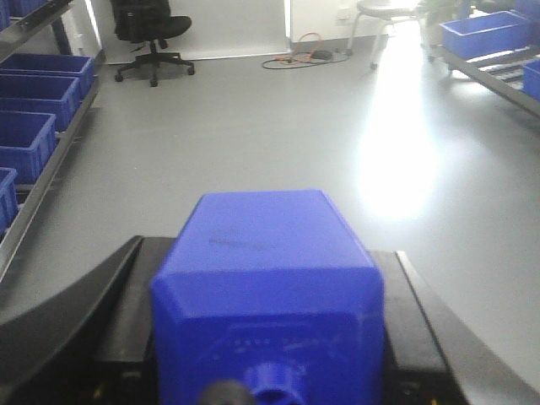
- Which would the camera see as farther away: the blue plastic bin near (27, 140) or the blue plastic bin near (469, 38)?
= blue plastic bin near (469, 38)
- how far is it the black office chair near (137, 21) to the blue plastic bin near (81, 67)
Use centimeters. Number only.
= 71.6
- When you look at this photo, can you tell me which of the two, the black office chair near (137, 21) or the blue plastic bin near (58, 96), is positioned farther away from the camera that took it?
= black office chair
